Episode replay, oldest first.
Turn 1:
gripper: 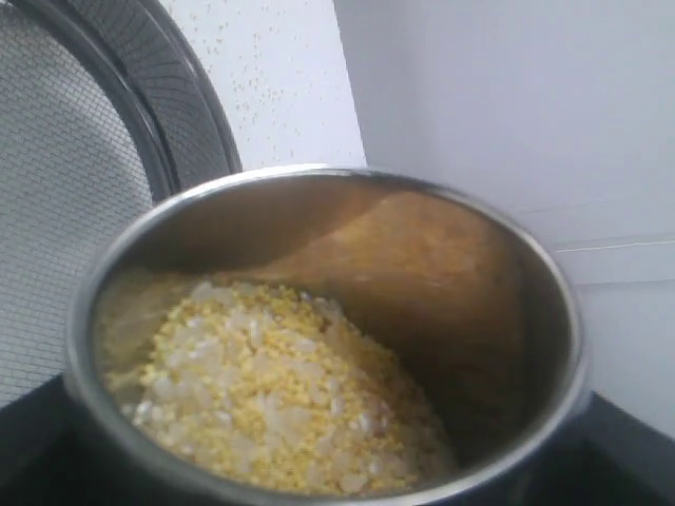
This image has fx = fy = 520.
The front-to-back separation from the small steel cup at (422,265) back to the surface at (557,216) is 26.5 inches.
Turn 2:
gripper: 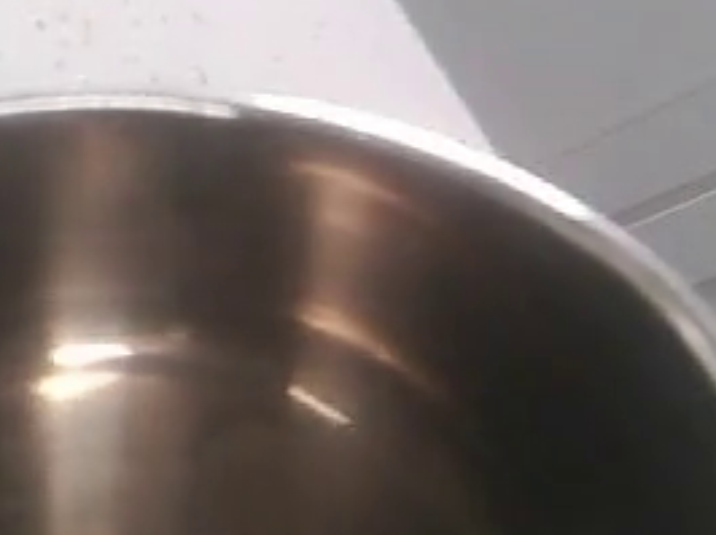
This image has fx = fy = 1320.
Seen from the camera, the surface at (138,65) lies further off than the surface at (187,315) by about 10.3 inches.
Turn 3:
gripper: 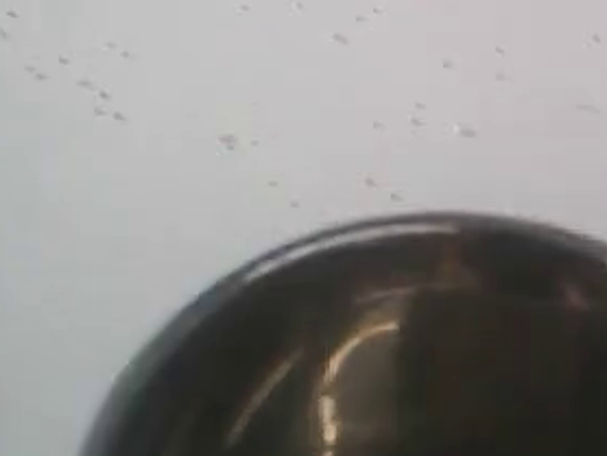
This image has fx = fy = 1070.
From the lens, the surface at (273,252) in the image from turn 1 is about 4.5 inches away.
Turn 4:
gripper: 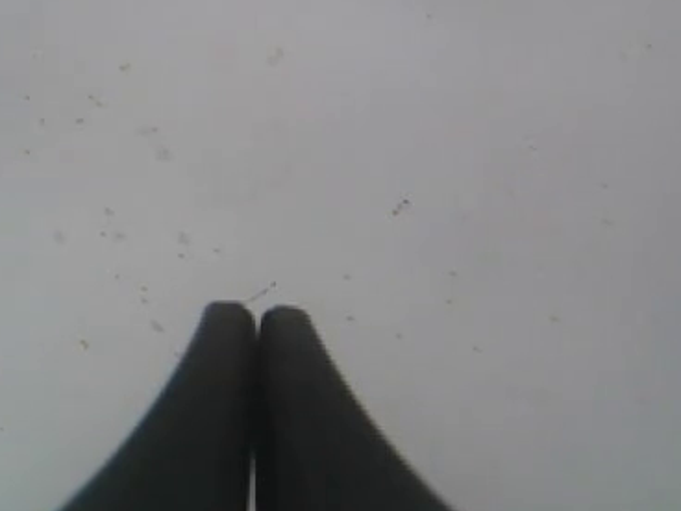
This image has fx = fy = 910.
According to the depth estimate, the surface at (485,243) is 14.4 inches from the camera.
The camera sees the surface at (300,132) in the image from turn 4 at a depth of 14.6 inches.
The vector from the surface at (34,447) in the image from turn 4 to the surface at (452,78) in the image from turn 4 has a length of 8.7 inches.
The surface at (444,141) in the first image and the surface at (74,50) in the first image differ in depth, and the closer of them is the surface at (74,50) in the first image.
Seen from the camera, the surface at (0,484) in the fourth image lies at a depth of 13.8 inches.
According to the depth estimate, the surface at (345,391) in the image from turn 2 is 4.8 inches from the camera.
